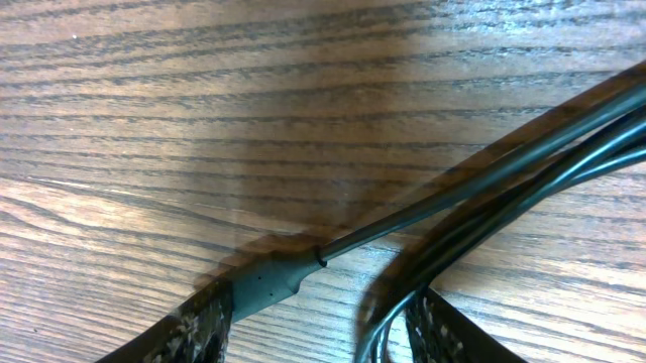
> How far apart, point to point, are the spot at (x=448, y=55) and the spot at (x=601, y=125)?
1. 276 millimetres
2. 139 millimetres
3. 36 millimetres
4. 70 millimetres
3
> How far apart, point to point, are the spot at (x=319, y=62) and the spot at (x=622, y=220)?
1. 186 millimetres
2. 81 millimetres
3. 123 millimetres
4. 53 millimetres
2
> How far apart, point to point, are the spot at (x=365, y=44) and the spot at (x=386, y=139)?
1. 22 millimetres
2. 34 millimetres
1
> I'd like the distance from the camera to the spot at (x=601, y=125).
1. 69 millimetres
2. 216 millimetres
3. 122 millimetres
4. 39 millimetres
1
> Need depth of the spot at (x=619, y=334) from the camera.
1. 89 millimetres
2. 161 millimetres
1
